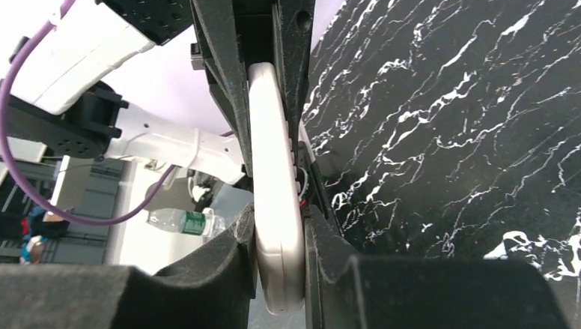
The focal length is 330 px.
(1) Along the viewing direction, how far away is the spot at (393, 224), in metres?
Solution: Maybe 0.424 m.
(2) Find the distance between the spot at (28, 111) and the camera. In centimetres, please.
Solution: Around 35.6 cm.
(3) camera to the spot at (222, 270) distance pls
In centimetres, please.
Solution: Around 7.1 cm.
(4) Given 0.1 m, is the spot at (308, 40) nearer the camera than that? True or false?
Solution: False
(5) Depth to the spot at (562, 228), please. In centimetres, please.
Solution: It's about 26.9 cm away.
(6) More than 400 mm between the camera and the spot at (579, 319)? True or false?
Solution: False
